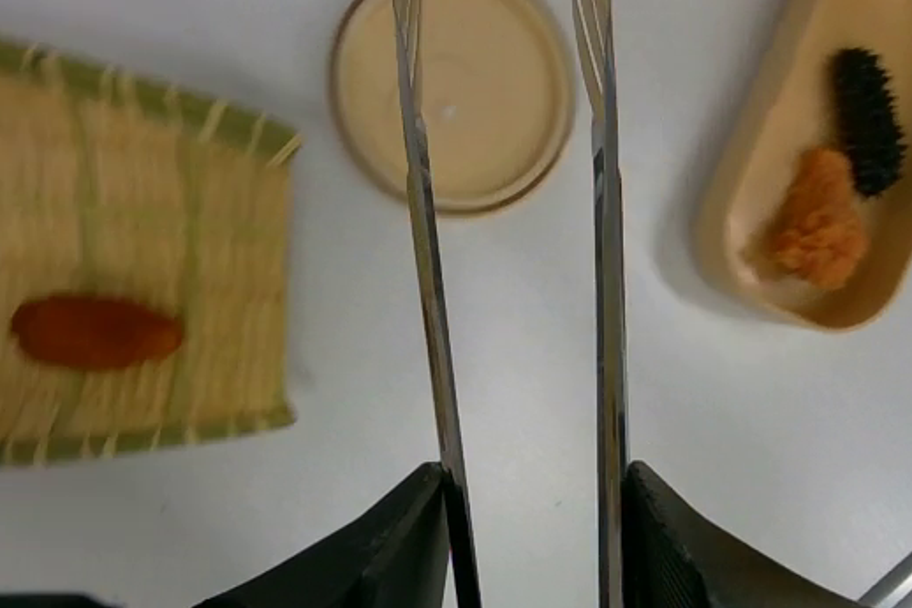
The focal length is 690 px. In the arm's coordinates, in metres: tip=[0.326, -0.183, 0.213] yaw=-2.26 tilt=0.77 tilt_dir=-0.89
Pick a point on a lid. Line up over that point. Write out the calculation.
Lid: pixel (497, 97)
Spot straight below the gripper: (460, 381)
Gap right in the image ≈ 0.017 m
Gap up in the image ≈ 0.132 m
Image right, in the arm's axes = (cos(yaw), sin(yaw)) = (cos(-2.26), sin(-2.26)) = (-0.636, -0.772)
Image up, in the arm's axes = (-sin(yaw), cos(yaw)) = (0.772, -0.636)
Move = gap right × image right + gap up × image up = 0.017 × (-0.636, -0.772) + 0.132 × (0.772, -0.636) = (0.091, -0.097) m
New position = tip + move = (0.326, -0.183) + (0.091, -0.097) = (0.417, -0.280) m
Distance to move = √(0.091² + (-0.097)²) = 0.133 m
Already lined up (within 0.02 m)? 0.133 ≥ 0.02, so no
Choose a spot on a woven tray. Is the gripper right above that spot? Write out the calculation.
Woven tray: pixel (115, 184)
Spot straight below the gripper: (460, 381)
Gap right in the image ≈ -0.144 m
Gap up in the image ≈ 0.088 m
Image right, in the arm's axes = (cos(yaw), sin(yaw)) = (cos(-2.26), sin(-2.26)) = (-0.636, -0.772)
Image up, in the arm's axes = (-sin(yaw), cos(yaw)) = (0.772, -0.636)
Move = gap right × image right + gap up × image up = -0.144 × (-0.636, -0.772) + 0.088 × (0.772, -0.636) = (0.160, 0.055) m
New position = tip + move = (0.326, -0.183) + (0.160, 0.055) = (0.486, -0.128) m
Distance to move = √(0.160² + 0.055²) = 0.169 m
Lined up (within 0.02 m)? 0.169 ≥ 0.02, so no
